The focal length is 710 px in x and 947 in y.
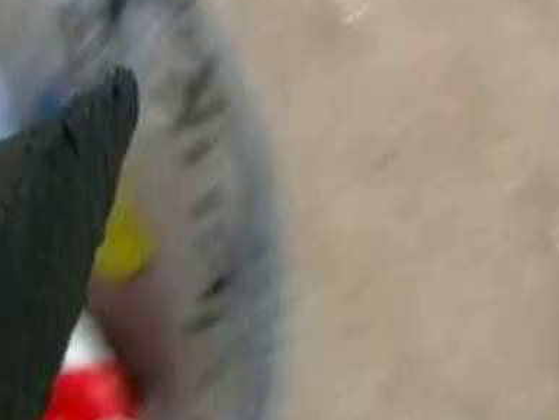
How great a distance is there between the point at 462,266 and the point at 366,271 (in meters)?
0.150

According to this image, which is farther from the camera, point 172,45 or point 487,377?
point 487,377

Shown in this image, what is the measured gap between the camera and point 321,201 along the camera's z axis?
757 millimetres

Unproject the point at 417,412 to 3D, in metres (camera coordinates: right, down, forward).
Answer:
(0.146, 0.157, 0.749)

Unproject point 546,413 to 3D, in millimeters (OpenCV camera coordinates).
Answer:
(324, 185, 850)

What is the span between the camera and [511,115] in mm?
982

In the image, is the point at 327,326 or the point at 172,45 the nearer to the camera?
the point at 172,45

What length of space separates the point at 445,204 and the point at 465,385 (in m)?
0.166

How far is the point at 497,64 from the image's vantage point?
0.997 m

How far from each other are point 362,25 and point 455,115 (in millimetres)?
158

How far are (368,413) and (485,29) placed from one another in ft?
1.668

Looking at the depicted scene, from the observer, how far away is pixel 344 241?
2.484 ft

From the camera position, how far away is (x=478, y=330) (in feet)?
2.719

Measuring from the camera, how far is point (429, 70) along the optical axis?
0.917 metres

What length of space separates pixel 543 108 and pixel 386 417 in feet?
1.633

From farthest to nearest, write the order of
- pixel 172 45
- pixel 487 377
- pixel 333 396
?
pixel 487 377 > pixel 333 396 > pixel 172 45

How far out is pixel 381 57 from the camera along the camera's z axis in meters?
0.874

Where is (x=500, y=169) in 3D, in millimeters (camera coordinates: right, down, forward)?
(299, -40, 934)

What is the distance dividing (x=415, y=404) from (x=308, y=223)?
182mm

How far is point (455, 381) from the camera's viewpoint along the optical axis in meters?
0.788

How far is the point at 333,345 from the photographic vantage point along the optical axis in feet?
2.313

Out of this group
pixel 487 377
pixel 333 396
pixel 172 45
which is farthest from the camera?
pixel 487 377

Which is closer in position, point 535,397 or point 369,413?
point 369,413
